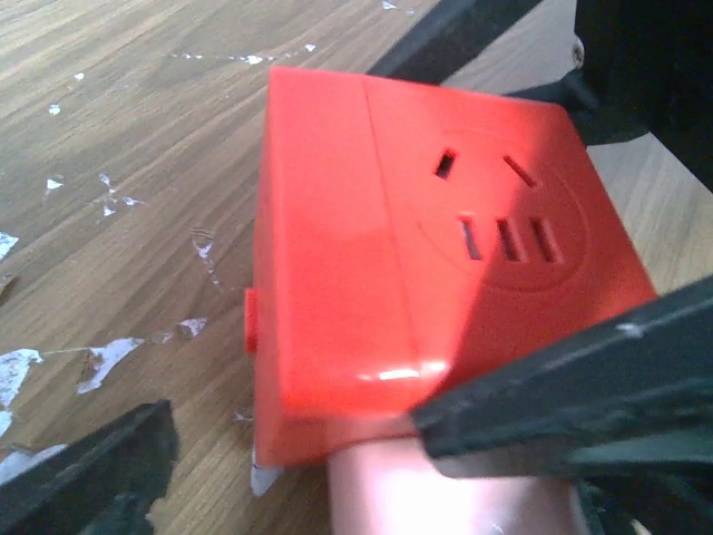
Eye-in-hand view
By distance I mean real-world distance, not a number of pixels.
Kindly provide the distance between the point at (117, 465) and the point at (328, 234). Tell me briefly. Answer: It comes to 0.059 m.
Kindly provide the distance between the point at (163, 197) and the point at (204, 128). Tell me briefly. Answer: It comes to 0.028 m.
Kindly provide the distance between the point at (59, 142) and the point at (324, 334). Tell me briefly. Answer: It comes to 0.117 m.
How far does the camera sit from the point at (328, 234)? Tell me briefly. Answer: About 0.056 m.
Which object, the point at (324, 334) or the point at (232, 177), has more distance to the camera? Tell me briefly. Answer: The more distant is the point at (232, 177).
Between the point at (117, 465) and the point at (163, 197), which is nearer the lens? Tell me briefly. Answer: I'd say the point at (117, 465).
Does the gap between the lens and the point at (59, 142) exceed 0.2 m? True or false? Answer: false
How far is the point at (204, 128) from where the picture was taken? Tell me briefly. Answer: I'd say 0.137 m.
